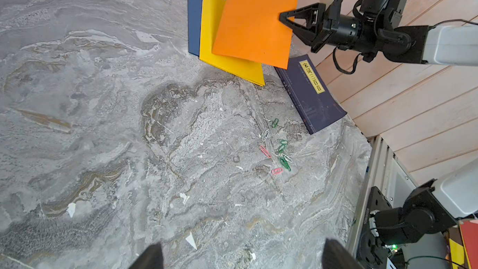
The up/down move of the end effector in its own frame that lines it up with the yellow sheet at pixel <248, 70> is 0.049 m down.
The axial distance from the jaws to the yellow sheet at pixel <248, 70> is 0.411 m.
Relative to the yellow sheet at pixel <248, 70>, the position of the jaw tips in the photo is lower.
